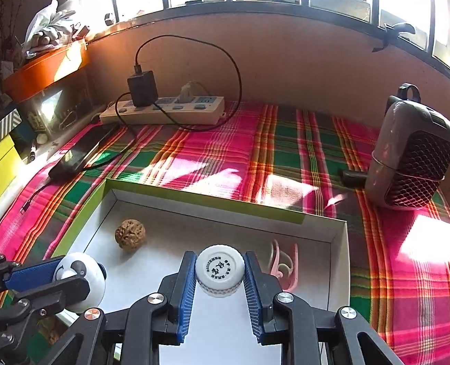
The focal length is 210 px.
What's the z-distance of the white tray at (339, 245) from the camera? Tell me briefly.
Estimated at 156 mm.

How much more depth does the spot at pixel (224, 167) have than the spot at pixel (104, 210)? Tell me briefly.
The spot at pixel (224, 167) is farther by 59 mm.

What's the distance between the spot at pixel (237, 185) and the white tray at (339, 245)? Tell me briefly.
It's about 128 mm.

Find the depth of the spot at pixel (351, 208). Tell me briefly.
Roughly 213 mm from the viewpoint.

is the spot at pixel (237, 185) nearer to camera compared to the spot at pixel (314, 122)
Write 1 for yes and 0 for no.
1

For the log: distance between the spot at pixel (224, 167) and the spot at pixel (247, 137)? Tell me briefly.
About 80 mm apart.

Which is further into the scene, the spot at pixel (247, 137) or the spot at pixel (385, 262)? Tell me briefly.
The spot at pixel (247, 137), it's more distant.

